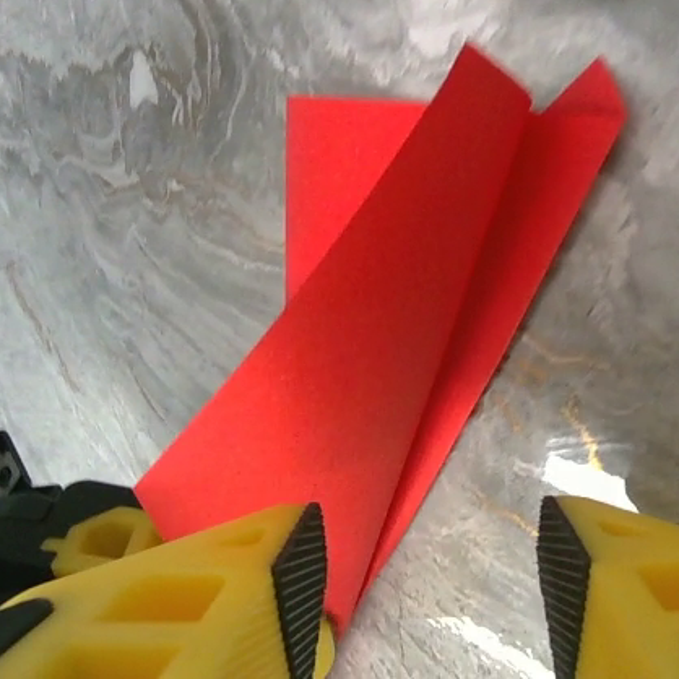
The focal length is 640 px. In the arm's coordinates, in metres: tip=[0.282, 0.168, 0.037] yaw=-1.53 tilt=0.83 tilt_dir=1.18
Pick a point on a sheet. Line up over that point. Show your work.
Sheet: pixel (392, 353)
Spot straight below the gripper: (535, 476)
Offset right in the picture ≈ -0.018 m
Offset up in the picture ≈ 0.022 m
Picture right, in the arm's axes = (cos(yaw), sin(yaw)) = (cos(-1.53), sin(-1.53)) = (0.041, -0.999)
Picture up, in the arm's axes = (-sin(yaw), cos(yaw)) = (0.999, 0.041)
Move = offset right · picture right + offset up · picture up = -0.018 · (0.041, -0.999) + 0.022 · (0.999, 0.041) = (0.021, 0.019) m
Target = tip + move = (0.282, 0.168) + (0.021, 0.019) = (0.303, 0.187) m
Distance to move = √(0.021² + 0.019²) = 0.028 m
Lined up already (within 0.02 m)? 0.028 ≥ 0.02, so no
